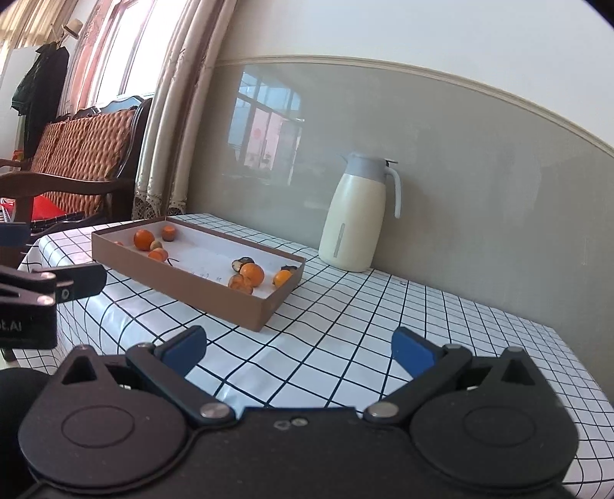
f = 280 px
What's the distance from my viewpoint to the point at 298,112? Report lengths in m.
Looks like 0.760 m.

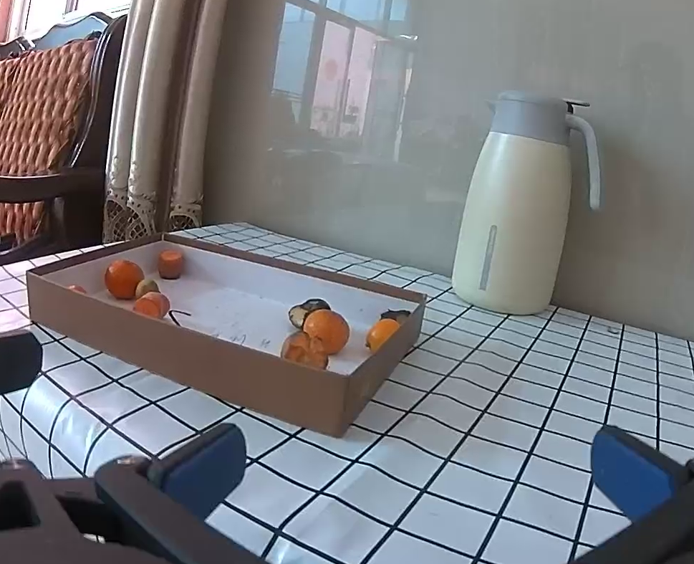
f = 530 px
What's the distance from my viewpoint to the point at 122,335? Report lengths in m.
Looks like 0.397 m.

